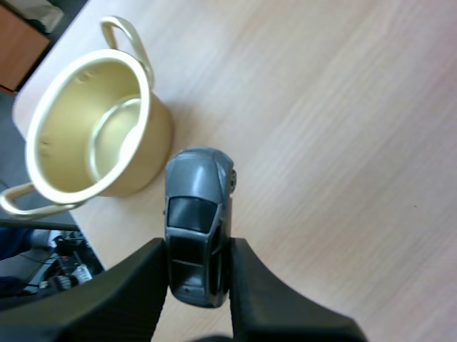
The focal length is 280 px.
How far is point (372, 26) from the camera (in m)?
0.25
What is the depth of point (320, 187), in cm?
23.8
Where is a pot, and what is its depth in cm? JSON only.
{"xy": [101, 133], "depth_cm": 35.2}
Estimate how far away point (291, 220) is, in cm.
24.1
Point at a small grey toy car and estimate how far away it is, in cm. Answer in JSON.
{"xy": [201, 176], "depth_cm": 10.2}
